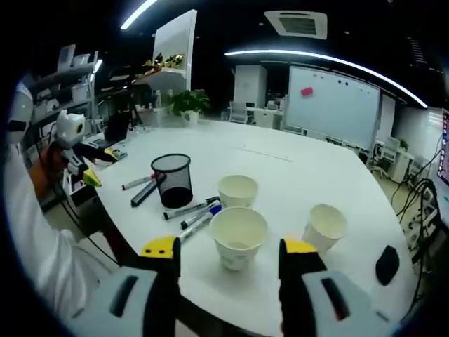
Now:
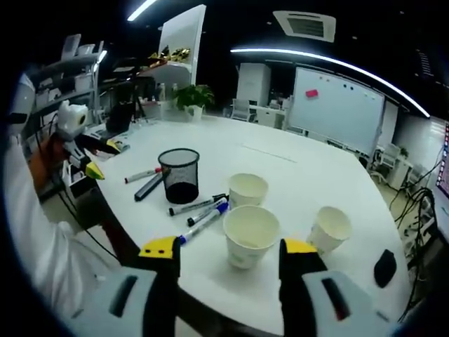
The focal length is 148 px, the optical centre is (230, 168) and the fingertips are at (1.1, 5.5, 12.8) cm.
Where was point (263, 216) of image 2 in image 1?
[251, 217]
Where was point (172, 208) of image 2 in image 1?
[166, 213]
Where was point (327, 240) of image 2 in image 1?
[321, 239]
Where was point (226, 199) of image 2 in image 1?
[219, 202]
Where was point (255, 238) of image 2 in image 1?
[244, 239]
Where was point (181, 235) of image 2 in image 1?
[178, 237]
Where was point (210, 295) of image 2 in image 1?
[205, 298]
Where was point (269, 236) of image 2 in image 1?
[259, 237]
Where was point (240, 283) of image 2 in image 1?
[233, 286]
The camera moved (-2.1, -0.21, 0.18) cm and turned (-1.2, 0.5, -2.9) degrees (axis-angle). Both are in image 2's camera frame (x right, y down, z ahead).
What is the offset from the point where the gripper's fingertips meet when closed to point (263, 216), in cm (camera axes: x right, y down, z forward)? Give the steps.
Same point in image 1: (251, 217)
Lens distortion: small
Corrected for the turn = (251, 217) rotated by (1.2, -0.5, 2.9) degrees = (247, 214)
Disparity in x = 247 − 263 = -16 px
Pixels from centre = 247 − 230 = 17 px
Depth = (focal length × move right − pixels from centre × move ahead) / disparity = (148 × (-2.1) − 17 × 0.18) / (-16) = (-310.8 − 3.06) / (-16) = -313.86 / (-16) = 19.6 cm
Right of the camera ≈ 4.6 cm
Down from the camera ≈ 6.7 cm
From the fingertips = (right, down, depth) − fingertips = (4.6, 6.7, 19.6) − (1.1, 5.5, 12.8) = (3.5, 1.2, 6.8) cm
Is that point where the fingertips would close? no
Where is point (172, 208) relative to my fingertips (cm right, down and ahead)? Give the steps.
Same point in image 1: (166, 213)
Lens distortion: small
Corrected for the turn = (166, 213) rotated by (1.2, -0.5, 2.9) degrees = (163, 206)
Disparity in x = 163 − 172 = -9 px, too small to triangulate
Depth ≈ 27.2 cm
Right of the camera ≈ -11.7 cm
Down from the camera ≈ 8.0 cm
From the fingertips = (right, down, depth) − fingertips = (-11.7, 8.0, 27.2) − (1.1, 5.5, 12.8) = (-12.8, 2.5, 14.4) cm
Is that point where the fingertips would close? no
